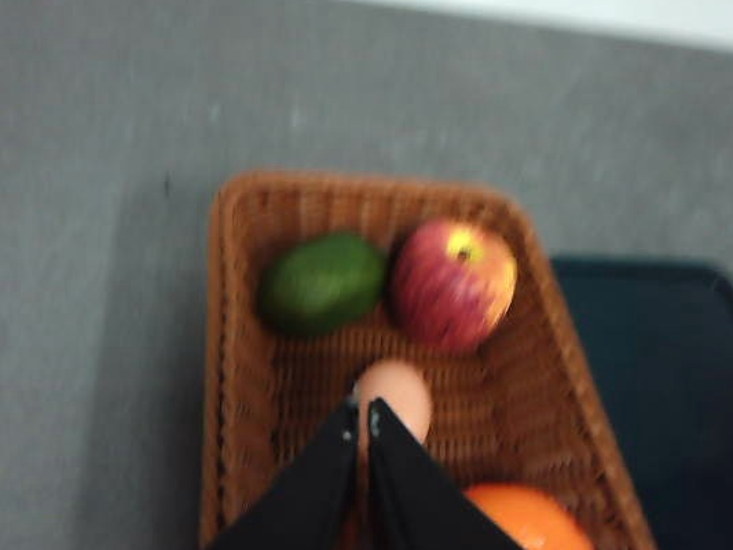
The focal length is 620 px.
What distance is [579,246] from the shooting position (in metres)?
0.48

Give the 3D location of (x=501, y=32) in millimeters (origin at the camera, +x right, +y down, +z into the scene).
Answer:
(141, -253, 651)

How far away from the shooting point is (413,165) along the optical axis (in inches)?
19.66

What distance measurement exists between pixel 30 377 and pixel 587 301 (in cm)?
35.6

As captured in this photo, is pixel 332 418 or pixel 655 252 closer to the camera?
pixel 332 418

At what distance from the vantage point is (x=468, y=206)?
403 mm

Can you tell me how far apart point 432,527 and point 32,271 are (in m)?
0.36

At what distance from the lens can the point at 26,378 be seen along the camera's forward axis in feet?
1.11

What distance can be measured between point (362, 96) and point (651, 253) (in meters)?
0.27

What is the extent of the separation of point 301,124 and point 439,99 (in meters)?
0.14

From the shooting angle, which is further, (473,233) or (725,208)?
(725,208)

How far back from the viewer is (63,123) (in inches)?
17.62

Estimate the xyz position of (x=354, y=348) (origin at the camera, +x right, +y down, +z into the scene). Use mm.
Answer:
(-7, 44, 376)

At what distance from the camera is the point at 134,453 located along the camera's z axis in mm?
327

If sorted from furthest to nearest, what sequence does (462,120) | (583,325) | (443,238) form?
(462,120) → (583,325) → (443,238)

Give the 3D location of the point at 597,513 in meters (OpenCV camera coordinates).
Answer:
(0.112, 0.115, 0.304)

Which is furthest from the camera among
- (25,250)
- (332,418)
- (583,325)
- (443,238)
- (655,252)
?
(655,252)

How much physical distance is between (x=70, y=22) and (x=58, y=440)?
1.179 ft

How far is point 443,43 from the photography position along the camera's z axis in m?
0.62

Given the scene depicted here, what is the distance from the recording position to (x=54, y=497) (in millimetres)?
308

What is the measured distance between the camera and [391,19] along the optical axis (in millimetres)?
621

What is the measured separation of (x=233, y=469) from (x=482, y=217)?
0.23 metres
